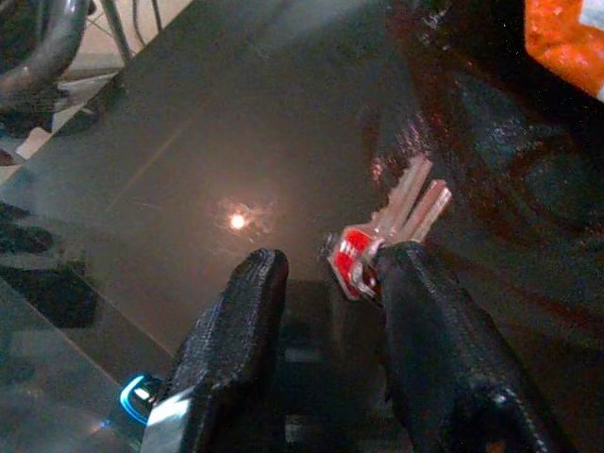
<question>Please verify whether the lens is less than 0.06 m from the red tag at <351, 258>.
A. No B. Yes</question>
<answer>A.</answer>
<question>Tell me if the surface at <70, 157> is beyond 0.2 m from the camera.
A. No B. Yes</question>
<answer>A.</answer>
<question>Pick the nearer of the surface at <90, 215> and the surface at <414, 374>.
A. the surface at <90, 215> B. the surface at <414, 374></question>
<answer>B.</answer>
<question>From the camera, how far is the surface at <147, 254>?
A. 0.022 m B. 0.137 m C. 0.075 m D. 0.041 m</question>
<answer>B.</answer>
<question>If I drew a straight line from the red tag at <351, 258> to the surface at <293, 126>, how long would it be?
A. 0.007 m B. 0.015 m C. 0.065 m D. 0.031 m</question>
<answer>C.</answer>
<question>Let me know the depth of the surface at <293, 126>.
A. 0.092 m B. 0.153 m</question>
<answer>B.</answer>
